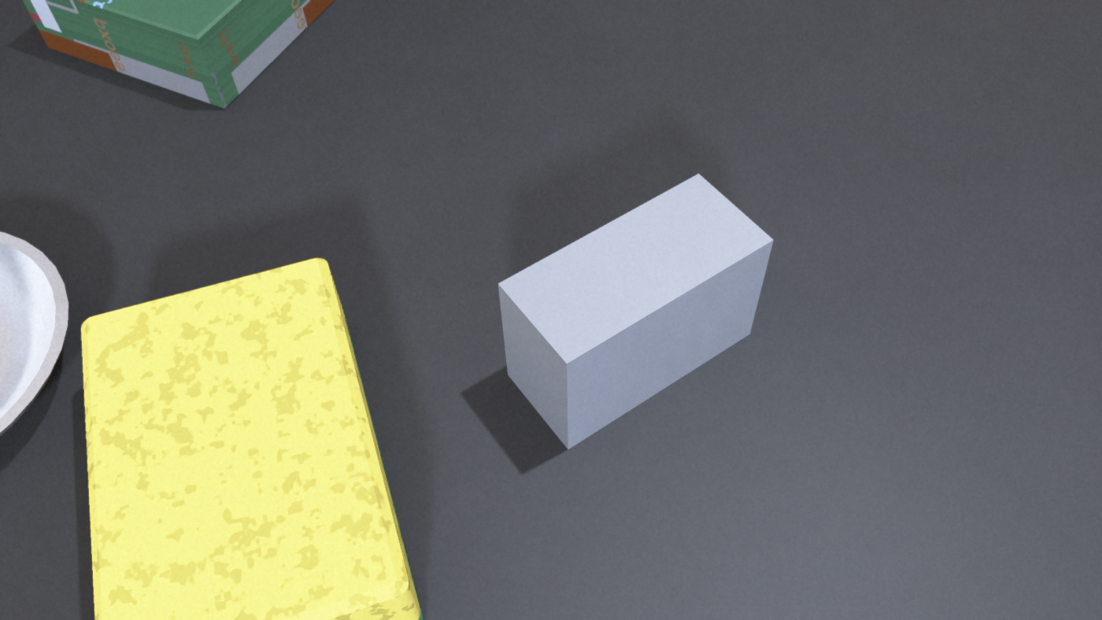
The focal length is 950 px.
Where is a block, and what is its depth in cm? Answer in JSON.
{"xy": [632, 307], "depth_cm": 20.0}
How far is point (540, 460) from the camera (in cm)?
21.9
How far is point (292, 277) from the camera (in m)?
0.219
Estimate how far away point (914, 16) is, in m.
0.315
